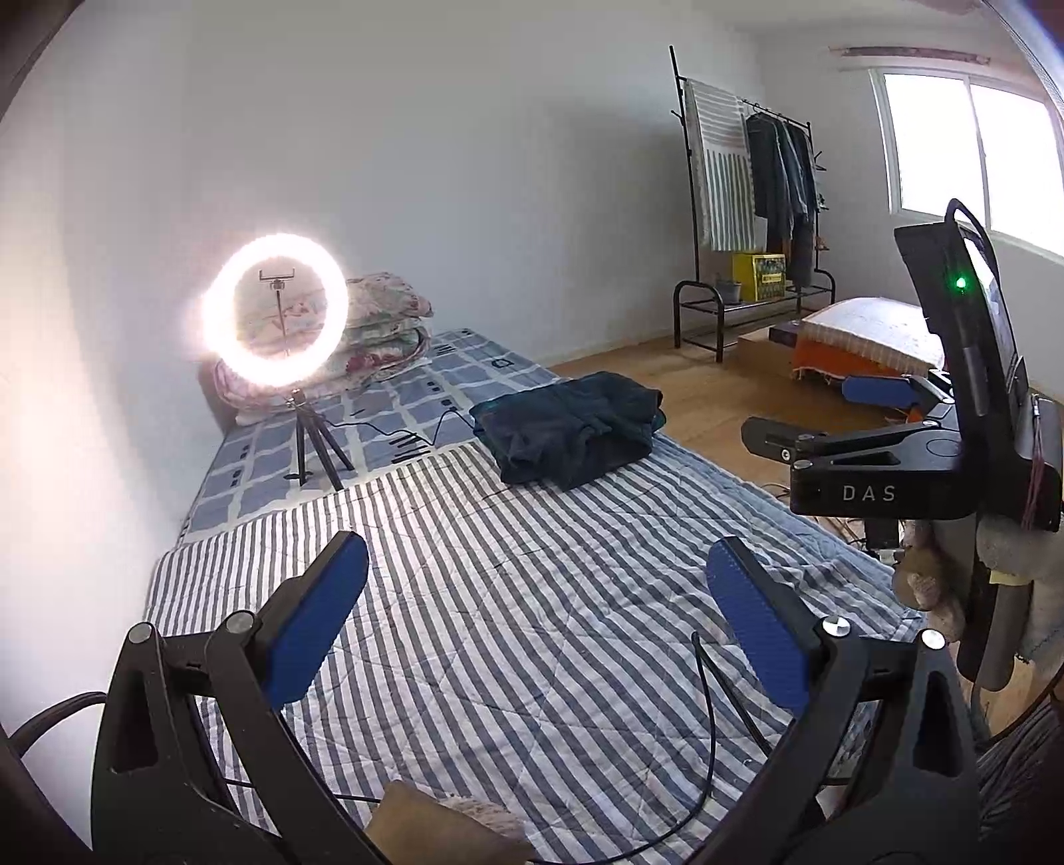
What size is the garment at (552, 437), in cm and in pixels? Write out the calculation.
Physical size: about 32.0 cm
Opposite edges: (492, 453), (660, 411)
Size in the image = sqrt((660 - 492)^2 + (453 - 411)^2) = 173 px
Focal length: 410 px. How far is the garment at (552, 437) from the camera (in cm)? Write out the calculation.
Distance = focal length * physical size / size in the image = 410 * 32.0 / 173 = 75.8 cm
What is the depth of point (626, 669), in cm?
36.2
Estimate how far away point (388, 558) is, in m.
0.575
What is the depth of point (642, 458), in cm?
71.0
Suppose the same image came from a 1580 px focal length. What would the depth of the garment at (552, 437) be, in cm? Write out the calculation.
Distance = focal length * physical size / size in the image = 1580 * 32.0 / 173 = 292.3 cm
